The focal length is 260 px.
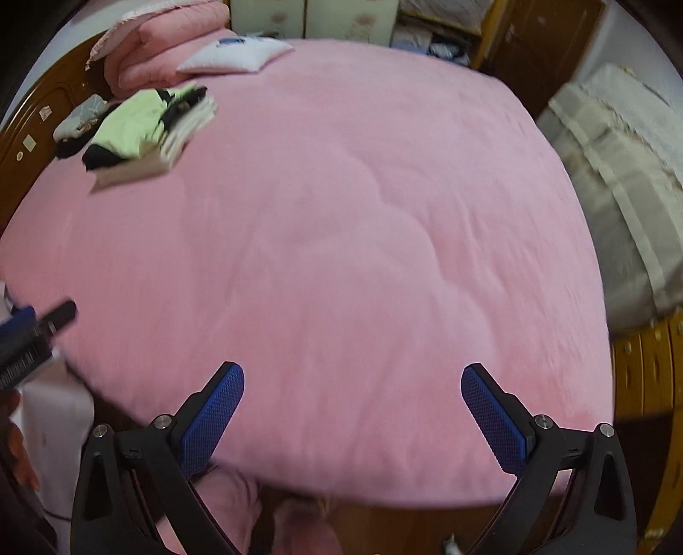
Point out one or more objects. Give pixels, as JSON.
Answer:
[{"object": "folded pink quilt", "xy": [162, 47]}, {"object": "white pillow", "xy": [235, 56]}, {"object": "pink sheet", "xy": [342, 235]}]

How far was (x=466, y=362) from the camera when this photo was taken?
1.215 feet

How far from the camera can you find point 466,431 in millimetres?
327

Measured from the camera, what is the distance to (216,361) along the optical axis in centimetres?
33.0
